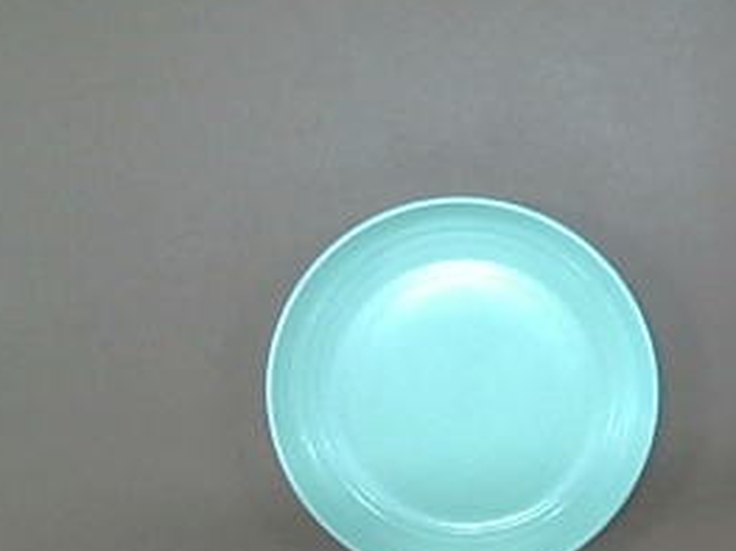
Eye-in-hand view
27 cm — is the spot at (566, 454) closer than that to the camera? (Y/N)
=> N
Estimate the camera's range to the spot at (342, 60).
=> about 57.8 cm
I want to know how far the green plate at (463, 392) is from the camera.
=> about 56.2 cm
